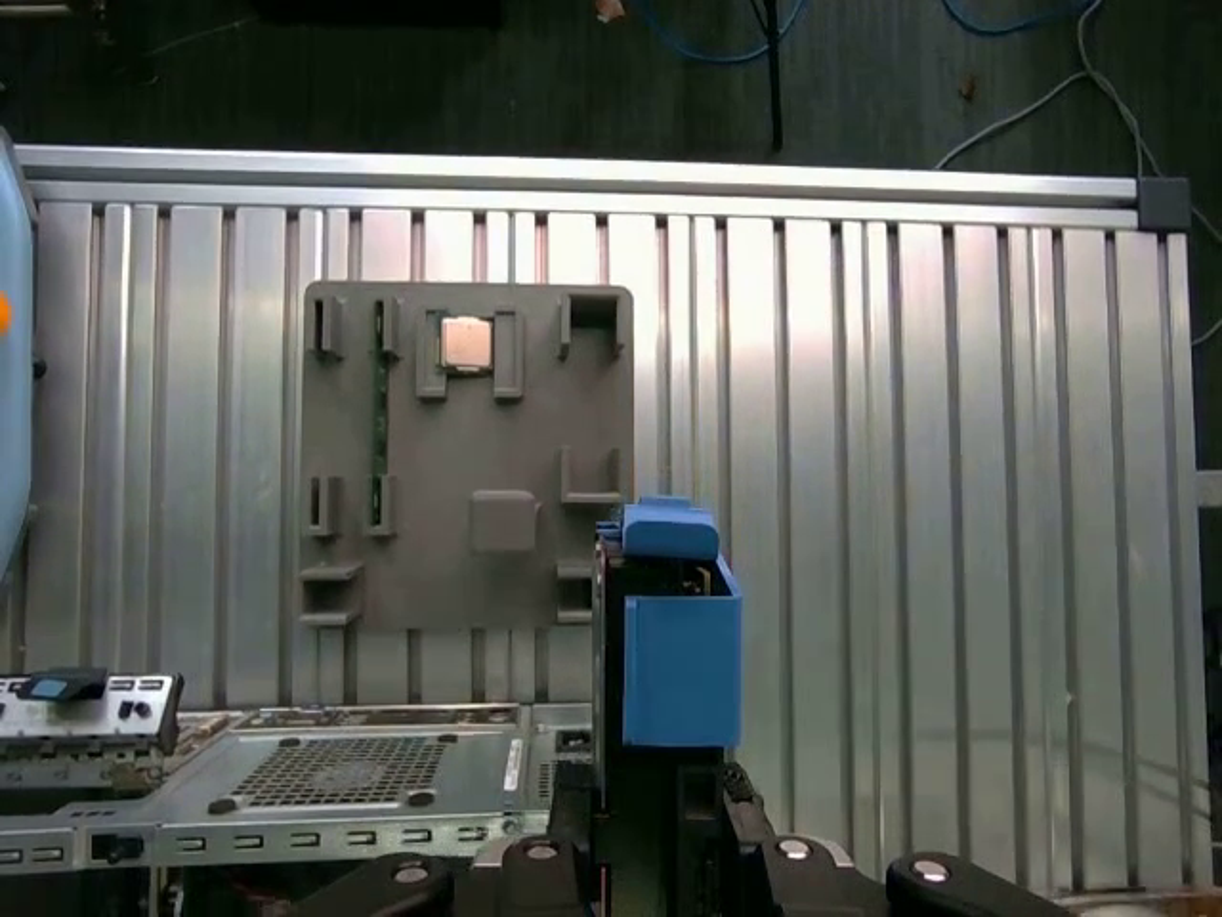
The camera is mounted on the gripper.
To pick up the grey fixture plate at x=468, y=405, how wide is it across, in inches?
8.0

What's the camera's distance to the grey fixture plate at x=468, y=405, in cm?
47.2

